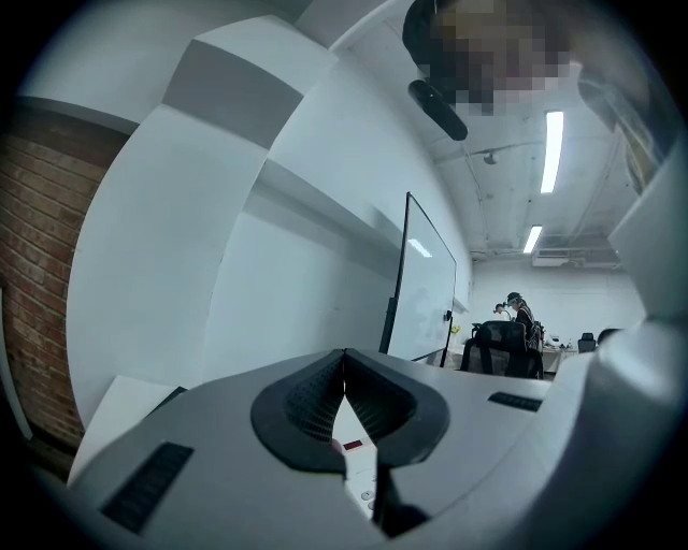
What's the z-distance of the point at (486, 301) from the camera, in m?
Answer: 3.431 m
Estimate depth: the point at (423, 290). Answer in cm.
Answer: 88.0 cm
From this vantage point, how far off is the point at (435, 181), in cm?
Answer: 170.8 cm
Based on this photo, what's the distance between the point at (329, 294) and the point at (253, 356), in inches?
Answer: 17.4 in
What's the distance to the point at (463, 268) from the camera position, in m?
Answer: 2.861 m
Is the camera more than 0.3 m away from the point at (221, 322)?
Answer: Yes
